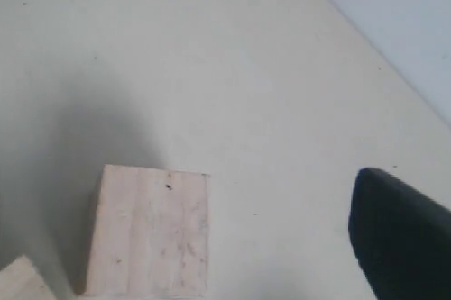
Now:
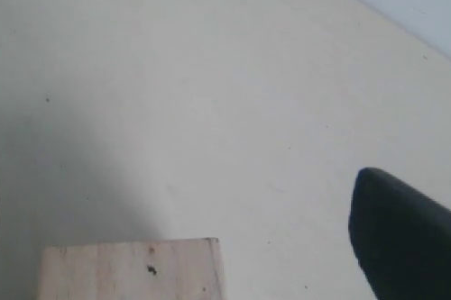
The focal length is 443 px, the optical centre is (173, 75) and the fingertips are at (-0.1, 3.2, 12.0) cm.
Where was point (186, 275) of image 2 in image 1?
[188, 193]
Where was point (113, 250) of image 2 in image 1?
[146, 171]
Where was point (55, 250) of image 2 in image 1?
[112, 166]
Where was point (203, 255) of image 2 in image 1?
[199, 183]
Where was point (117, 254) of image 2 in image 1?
[149, 174]
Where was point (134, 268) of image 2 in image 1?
[158, 185]
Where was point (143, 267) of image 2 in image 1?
[163, 185]
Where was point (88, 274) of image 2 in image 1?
[132, 184]
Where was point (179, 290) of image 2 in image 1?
[183, 201]
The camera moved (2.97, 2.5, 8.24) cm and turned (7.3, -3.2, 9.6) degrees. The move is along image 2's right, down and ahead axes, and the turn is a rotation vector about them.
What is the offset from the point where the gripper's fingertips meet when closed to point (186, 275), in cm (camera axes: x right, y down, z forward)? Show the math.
Match in image 1: (188, 193)
Lens distortion: small
Without the rotation = (188, 193) rotated by (-7.3, 3.2, -9.6) degrees = (239, 250)
Parallax in x = 239 - 186 = 53 px
Pixels from centre = 239 - 173 = 66 px
Depth = (focal length * move right - pixels from centre * move ahead) / parallax = (443 * 2.97 - 66 * 8.24) / 53 = (1315.71 - 543.84) / 53 = 771.87 / 53 = 14.6 cm
Right of the camera = (x - centre x) * depth / focal length = (186 - 173) * 14.6 / 443 = 0.4 cm
Down from the camera = (y - centre y) * depth / focal length = (275 - 75) * 14.6 / 443 = 6.6 cm
Offset = (right, down, depth) - fingertips = (0.4, 6.6, 14.6) - (-0.1, 3.2, 12.0) = (0.5, 3.4, 2.6) cm
Between the fingers? no
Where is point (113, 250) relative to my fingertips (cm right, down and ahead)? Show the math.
Match in image 1: (146, 171)
Lens distortion: small
Without the rotation = (146, 171) rotated by (-7.3, 3.2, -9.6) degrees = (192, 233)
Parallax in x = 192 - 113 = 79 px
Pixels from centre = 192 - 173 = 19 px
Depth = (focal length * move right - pixels from centre * move ahead) / parallax = (443 * 2.97 - 19 * 8.24) / 79 = (1315.71 - 156.56) / 79 = 1159.15 / 79 = 14.7 cm
Right of the camera = (x - centre x) * depth / focal length = (113 - 173) * 14.7 / 443 = -2.0 cm
Down from the camera = (y - centre y) * depth / focal length = (250 - 75) * 14.7 / 443 = 5.8 cm
Offset = (right, down, depth) - fingertips = (-2.0, 5.8, 14.7) - (-0.1, 3.2, 12.0) = (-1.9, 2.6, 2.7) cm
Between the fingers? no
